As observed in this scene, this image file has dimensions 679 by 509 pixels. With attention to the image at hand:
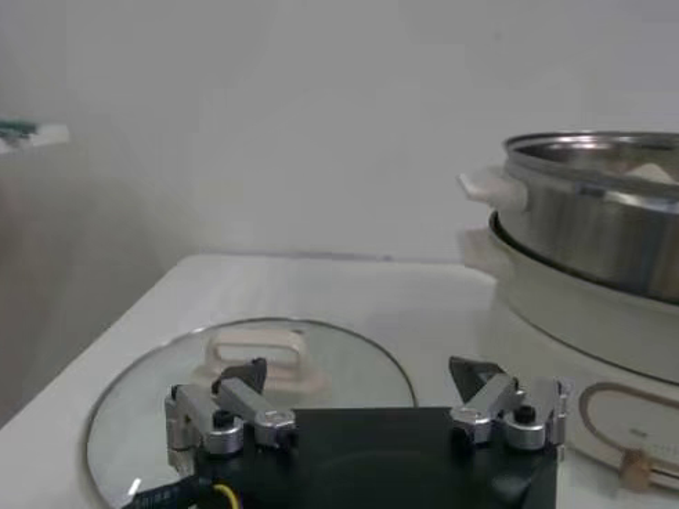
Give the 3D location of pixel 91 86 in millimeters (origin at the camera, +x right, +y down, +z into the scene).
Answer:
(-371, -251, 677)

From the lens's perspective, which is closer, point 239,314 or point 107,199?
point 239,314

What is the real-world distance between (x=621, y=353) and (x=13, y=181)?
0.876 metres

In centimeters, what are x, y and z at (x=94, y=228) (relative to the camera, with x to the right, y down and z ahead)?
(-41.7, -4.3, 76.8)

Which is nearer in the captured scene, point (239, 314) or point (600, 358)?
point (600, 358)

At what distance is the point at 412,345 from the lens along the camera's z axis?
19.73 inches

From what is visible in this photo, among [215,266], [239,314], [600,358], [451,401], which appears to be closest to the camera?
[600,358]

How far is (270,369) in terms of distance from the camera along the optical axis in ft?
1.314

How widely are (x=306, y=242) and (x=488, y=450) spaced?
60.8 cm

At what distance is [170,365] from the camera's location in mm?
457

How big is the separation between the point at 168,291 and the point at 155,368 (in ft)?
0.623

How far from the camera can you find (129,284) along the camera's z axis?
803mm

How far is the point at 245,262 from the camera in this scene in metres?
0.720

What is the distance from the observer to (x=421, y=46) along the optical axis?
618 mm

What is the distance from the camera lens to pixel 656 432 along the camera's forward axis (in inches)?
11.99

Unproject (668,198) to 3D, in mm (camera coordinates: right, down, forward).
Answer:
(191, -32, 265)

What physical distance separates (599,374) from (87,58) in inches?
29.44

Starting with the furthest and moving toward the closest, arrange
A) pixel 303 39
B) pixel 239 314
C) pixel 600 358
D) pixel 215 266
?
pixel 215 266
pixel 303 39
pixel 239 314
pixel 600 358

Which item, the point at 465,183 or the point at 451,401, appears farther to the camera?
the point at 451,401

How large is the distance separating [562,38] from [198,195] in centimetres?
56.4

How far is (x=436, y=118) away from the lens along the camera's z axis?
651 millimetres

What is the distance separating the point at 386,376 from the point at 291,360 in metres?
0.097

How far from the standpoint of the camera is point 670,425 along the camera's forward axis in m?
0.299
